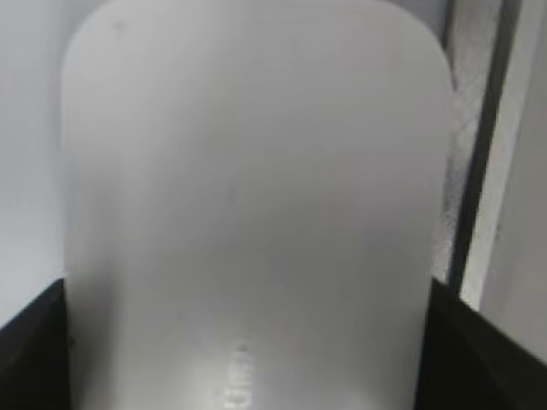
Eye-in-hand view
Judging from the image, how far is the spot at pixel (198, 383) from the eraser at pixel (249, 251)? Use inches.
1.0in
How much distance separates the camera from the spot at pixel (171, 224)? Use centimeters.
10.0cm
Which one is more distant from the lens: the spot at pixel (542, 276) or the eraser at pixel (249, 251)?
the spot at pixel (542, 276)
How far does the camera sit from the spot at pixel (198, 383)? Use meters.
0.107m
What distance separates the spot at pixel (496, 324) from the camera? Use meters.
0.160m
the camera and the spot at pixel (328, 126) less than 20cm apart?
yes
